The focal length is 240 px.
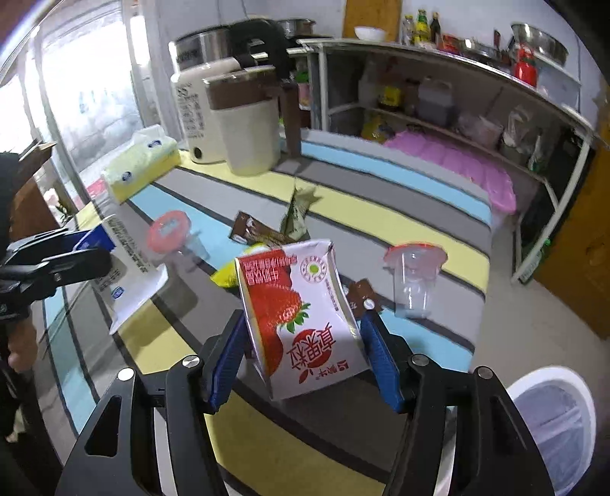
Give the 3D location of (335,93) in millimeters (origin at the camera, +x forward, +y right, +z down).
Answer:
(844, 143, -715)

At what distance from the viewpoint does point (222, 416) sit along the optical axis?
111 mm

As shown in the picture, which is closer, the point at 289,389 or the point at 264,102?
the point at 289,389

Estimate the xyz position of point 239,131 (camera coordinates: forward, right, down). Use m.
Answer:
(0.236, -0.073, -0.144)

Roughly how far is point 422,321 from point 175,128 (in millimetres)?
1458

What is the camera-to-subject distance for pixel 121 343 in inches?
5.49

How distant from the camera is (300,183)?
10.38 inches

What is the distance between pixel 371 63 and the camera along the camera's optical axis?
78.0 cm

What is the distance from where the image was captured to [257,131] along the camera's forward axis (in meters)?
0.24

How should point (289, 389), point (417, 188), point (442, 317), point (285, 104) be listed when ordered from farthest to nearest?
point (417, 188), point (285, 104), point (442, 317), point (289, 389)

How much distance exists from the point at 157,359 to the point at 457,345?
0.698 ft

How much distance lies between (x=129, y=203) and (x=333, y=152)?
0.32 metres

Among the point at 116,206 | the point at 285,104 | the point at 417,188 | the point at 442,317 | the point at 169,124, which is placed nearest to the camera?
the point at 442,317

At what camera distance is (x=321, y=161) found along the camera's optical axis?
0.980 feet

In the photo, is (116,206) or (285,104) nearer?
(285,104)

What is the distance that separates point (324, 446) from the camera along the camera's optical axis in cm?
9.8

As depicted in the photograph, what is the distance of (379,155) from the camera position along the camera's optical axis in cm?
30.1

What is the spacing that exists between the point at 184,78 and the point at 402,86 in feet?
3.27

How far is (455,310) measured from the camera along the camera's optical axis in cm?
14.6

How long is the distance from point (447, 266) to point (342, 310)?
0.12 m

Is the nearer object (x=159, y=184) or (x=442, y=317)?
(x=442, y=317)

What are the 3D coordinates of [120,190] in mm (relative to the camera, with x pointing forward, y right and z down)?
(267, -279, -101)

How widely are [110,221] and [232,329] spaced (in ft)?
0.35
